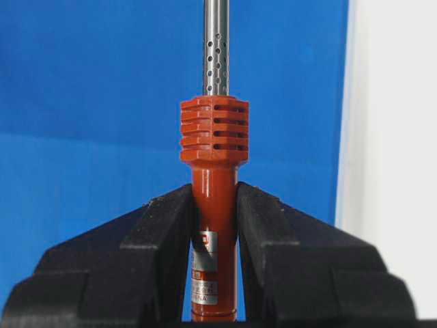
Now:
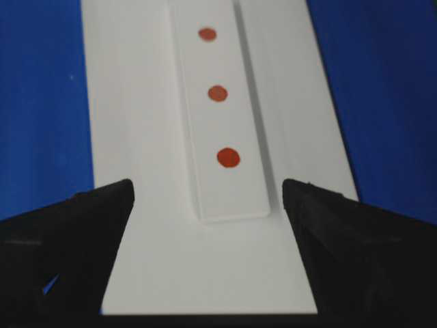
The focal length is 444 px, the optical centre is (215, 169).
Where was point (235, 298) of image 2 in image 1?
out of view
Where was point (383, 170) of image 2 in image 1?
out of view
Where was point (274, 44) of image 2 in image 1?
out of view
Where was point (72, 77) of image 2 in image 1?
out of view
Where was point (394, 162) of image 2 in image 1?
out of view
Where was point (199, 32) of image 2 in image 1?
out of view
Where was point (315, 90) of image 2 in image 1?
out of view
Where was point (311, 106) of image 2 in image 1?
out of view
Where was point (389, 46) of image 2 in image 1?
out of view
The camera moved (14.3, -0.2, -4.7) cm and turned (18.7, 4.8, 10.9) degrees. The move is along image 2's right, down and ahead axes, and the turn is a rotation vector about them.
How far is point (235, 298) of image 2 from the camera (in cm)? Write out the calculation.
Same point in image 1: out of view, so can't triangulate
Estimated depth ≈ 33.4 cm
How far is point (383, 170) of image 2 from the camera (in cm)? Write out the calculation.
Same point in image 1: out of view, so can't triangulate
Estimated depth ≈ 38.1 cm
